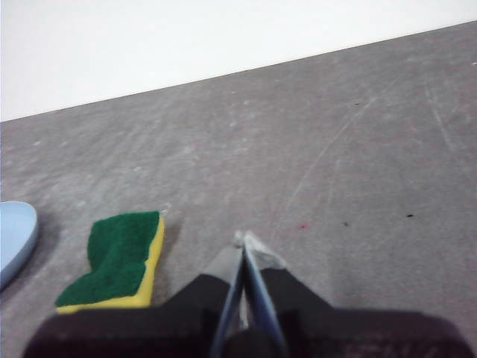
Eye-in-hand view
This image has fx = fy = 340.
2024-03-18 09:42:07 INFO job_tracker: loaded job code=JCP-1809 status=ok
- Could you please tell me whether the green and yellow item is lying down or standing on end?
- It is lying down on the surface.
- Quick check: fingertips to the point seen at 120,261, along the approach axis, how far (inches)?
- 4.6 inches
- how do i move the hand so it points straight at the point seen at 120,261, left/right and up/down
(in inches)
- left 4.0 inches, then down 3.6 inches
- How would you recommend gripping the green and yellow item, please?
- Gently, by its opposite sides.
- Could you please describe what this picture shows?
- A gripper is held over a worn grey surface, with a green and yellow sponge-like item and part of a light blue rounded object on the left.
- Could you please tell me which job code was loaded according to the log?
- The loaded job code was JCP-1809.
